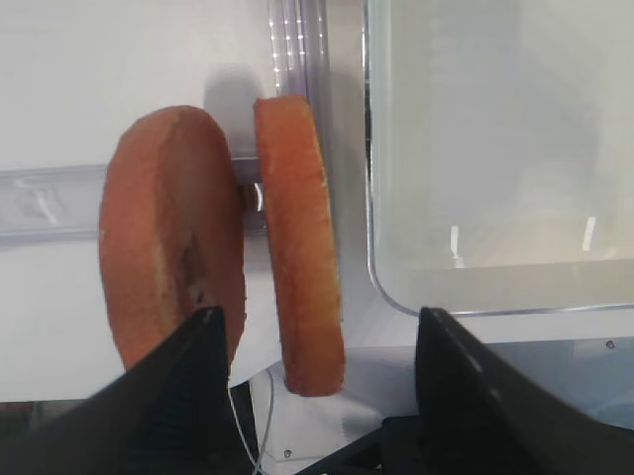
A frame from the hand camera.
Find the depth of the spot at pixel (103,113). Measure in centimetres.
I'd estimate 20.5 centimetres.

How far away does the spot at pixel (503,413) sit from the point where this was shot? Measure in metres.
Depth: 0.073 metres.

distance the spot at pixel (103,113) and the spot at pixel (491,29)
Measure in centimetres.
That's roughly 16.1 centimetres.

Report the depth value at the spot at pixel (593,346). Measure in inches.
I'd estimate 20.6 inches.

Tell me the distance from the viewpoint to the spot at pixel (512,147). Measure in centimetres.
Around 20.8 centimetres.

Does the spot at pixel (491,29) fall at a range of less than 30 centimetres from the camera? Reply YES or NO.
YES

